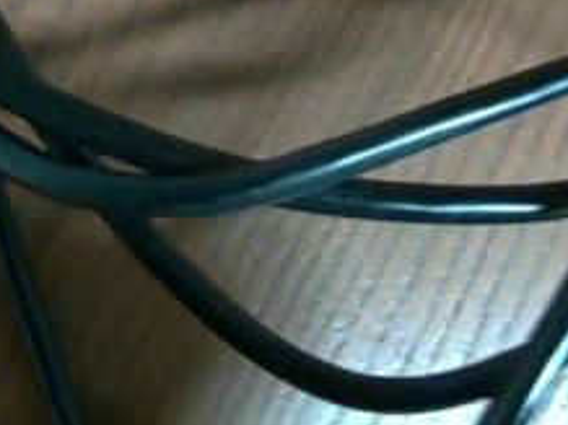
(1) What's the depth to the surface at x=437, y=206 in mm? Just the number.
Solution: 103
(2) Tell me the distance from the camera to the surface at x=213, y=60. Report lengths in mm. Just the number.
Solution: 144
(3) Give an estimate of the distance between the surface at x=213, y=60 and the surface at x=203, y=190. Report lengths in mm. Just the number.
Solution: 58
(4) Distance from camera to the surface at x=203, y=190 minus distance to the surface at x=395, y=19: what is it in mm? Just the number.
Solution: -61
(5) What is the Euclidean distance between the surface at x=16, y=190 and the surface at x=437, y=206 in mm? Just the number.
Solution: 70
